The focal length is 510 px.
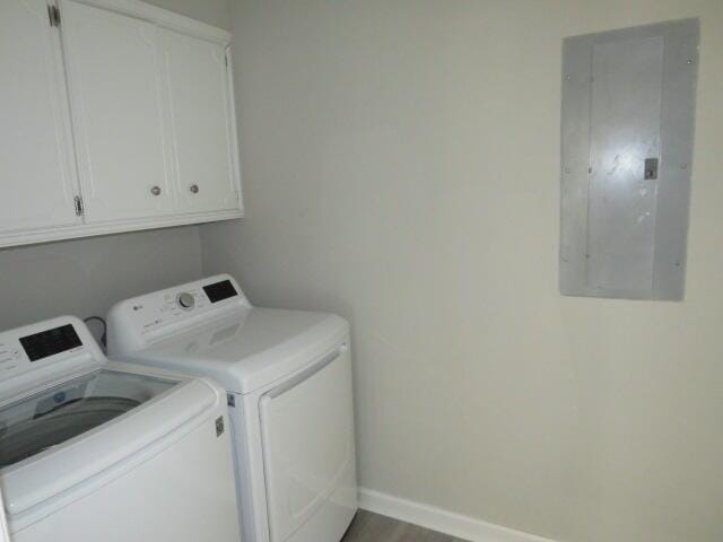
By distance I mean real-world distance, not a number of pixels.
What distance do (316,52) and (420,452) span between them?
1.75 metres

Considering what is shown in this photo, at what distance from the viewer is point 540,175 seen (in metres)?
1.79

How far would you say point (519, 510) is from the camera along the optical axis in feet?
6.69

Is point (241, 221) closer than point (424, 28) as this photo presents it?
No

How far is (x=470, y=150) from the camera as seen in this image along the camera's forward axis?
74.4 inches

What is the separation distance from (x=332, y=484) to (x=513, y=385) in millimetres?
806

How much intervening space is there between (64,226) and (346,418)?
4.07 feet

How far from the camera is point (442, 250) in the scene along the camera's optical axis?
78.7 inches

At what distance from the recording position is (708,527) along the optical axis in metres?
1.74

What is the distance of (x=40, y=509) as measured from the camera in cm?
100

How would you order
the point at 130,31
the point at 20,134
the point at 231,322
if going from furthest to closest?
the point at 231,322 → the point at 130,31 → the point at 20,134

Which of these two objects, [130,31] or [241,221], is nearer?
[130,31]

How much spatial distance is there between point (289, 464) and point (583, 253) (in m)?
1.24

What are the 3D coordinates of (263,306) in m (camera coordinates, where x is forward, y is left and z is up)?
(2.47, 0.48, -0.17)

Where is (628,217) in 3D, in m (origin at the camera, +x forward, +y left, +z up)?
(1.68, -0.88, 0.18)

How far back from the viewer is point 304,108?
2.18 m

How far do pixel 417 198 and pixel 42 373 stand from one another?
1.42m

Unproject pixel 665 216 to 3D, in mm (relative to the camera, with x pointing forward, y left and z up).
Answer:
(1634, -980, 176)

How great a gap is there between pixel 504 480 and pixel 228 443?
1.16 m

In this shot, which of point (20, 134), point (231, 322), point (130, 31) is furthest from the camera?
point (231, 322)

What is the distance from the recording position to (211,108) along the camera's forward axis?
84.7 inches

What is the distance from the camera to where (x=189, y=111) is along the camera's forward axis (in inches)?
79.5

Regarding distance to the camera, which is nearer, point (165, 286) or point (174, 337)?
point (174, 337)
